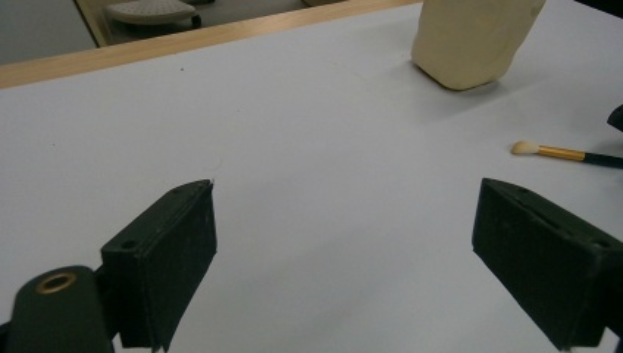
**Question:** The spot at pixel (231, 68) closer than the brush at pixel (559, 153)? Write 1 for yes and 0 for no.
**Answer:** 0

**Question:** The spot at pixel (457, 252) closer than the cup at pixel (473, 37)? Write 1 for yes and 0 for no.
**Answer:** 1

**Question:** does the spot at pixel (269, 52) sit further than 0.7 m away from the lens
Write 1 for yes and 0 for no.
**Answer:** 0

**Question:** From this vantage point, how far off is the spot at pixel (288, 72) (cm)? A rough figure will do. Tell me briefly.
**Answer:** The spot at pixel (288, 72) sits 34 cm from the camera.

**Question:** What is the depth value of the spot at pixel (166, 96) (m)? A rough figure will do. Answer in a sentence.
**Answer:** The spot at pixel (166, 96) has a depth from the camera of 0.30 m.

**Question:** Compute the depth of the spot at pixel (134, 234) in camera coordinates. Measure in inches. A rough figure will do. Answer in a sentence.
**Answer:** Looking through the camera, the spot at pixel (134, 234) is about 3 in away.

